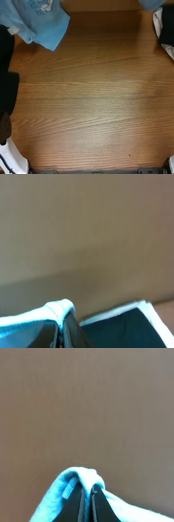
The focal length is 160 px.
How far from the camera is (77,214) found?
0.290 meters

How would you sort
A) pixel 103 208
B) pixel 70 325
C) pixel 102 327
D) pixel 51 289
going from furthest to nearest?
pixel 102 327 > pixel 51 289 > pixel 103 208 > pixel 70 325

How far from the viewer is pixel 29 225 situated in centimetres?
27.0

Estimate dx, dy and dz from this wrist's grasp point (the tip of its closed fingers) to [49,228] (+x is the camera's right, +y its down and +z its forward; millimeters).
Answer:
(-55, -96, 196)

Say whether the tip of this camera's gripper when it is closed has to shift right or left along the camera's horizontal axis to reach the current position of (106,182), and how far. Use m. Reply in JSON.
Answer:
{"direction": "right", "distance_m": 0.047}

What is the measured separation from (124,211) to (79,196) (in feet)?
0.338

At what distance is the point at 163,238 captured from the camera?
42.5 cm

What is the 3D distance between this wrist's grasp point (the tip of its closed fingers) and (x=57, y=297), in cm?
37.9

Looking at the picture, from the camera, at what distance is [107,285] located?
496mm

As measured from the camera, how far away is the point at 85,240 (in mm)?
342

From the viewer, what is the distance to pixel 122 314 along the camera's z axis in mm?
507

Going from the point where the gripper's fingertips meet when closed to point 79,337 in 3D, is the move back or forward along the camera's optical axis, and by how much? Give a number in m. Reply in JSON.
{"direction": "back", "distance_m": 0.033}

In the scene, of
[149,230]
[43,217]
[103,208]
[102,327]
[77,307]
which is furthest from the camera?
[77,307]

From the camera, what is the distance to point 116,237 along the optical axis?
1.200 feet

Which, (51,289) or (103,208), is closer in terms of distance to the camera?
(103,208)

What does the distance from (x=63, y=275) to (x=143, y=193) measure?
247mm

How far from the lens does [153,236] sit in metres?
0.408

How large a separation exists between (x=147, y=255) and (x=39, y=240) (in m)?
0.301

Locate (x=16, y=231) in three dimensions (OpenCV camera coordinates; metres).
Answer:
(-0.127, -0.054, 0.268)

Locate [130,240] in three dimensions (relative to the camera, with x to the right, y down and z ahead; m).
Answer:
(0.099, -0.047, 0.389)

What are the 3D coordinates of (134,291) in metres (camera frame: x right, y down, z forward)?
(0.160, 0.107, 0.580)

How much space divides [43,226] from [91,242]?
114 millimetres

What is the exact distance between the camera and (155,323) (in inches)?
19.48

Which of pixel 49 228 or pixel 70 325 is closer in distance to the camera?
pixel 70 325

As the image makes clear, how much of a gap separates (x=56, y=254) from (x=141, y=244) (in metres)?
0.214

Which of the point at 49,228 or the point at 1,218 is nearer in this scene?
the point at 1,218

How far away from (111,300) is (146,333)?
0.487ft
